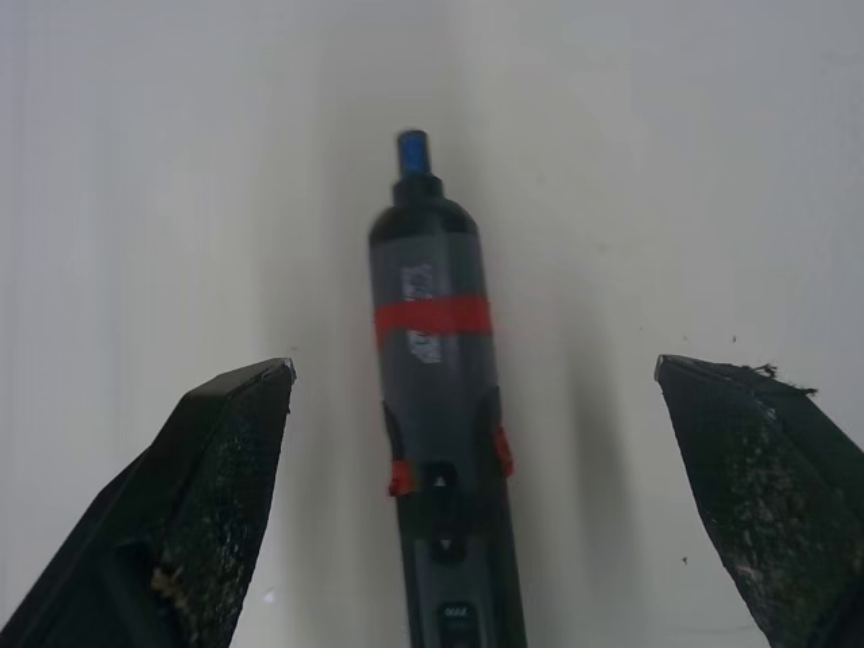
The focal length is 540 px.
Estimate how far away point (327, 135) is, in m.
0.188
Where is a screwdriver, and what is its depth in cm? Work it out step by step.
Position in the image: (439, 405)
Endpoints: (382, 396), (497, 385)
Size in pixels = sqrt((497 - 382)^2 + (396 - 385)^2) = 116 px
Real size ≈ 3.2 cm
Distance from the camera = focal length * real size / size in pixels = 540 * 3.2 / 116 = 14.9 cm
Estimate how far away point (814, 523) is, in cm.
6.2
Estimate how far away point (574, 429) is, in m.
0.163
